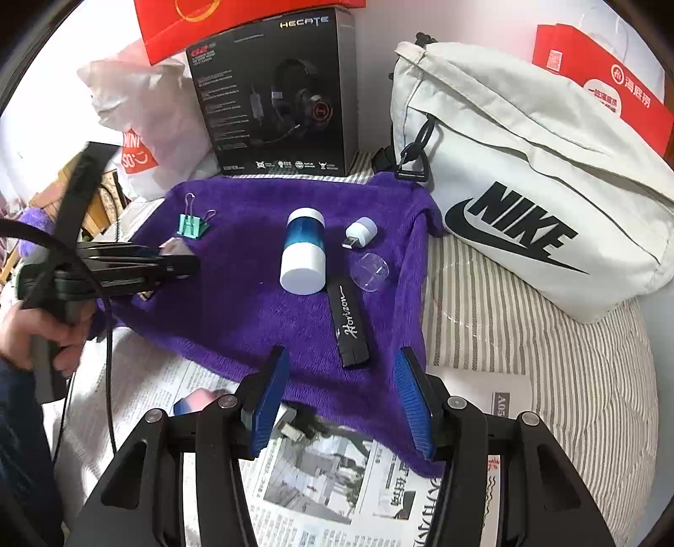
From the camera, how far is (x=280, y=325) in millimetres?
199

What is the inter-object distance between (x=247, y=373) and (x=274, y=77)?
12.29 inches

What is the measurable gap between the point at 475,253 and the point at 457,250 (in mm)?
21

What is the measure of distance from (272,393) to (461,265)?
0.211 m

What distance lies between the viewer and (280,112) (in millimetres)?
265

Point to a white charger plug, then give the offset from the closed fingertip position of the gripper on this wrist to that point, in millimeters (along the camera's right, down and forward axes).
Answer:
[293, 433], offset (-31, 53, 9)

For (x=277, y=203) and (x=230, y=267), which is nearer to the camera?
(x=230, y=267)

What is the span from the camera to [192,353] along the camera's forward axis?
0.502 feet

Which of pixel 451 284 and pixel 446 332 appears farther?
pixel 451 284

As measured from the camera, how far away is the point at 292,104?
25.3 cm

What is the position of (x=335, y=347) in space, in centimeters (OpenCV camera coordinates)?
(-0.5, 4.4, 18.6)

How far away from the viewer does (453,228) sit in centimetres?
23.2

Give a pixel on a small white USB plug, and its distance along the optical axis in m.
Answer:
(360, 232), 0.228 m

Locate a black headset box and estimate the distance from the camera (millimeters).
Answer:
(274, 93), 243 millimeters

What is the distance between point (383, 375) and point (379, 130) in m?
0.350

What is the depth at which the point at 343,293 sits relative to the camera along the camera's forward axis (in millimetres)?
201

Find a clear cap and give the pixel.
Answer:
(371, 272)

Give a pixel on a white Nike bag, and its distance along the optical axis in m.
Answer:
(527,202), 0.156 m

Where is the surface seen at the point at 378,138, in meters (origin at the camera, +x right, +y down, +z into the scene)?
(0.057, -0.233, 0.355)

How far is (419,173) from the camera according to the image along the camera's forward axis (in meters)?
0.210

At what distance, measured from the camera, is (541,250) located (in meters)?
0.168

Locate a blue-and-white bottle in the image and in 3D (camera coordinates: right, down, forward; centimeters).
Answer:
[304, 253], at (-2.9, -2.6, 19.6)

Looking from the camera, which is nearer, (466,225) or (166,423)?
(166,423)
